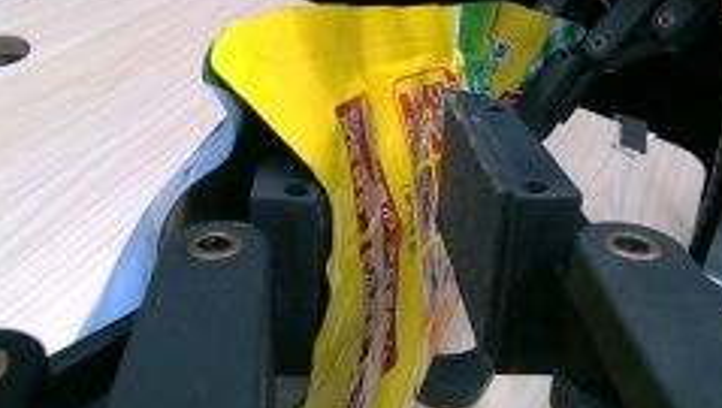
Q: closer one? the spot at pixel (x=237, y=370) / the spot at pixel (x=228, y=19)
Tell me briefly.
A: Looks like the spot at pixel (x=237, y=370).
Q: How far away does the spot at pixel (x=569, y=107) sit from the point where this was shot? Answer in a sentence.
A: That's 235 mm.
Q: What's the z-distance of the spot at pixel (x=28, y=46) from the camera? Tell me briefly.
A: Depth: 510 mm.
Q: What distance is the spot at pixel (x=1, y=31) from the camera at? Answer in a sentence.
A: It's 521 mm away.
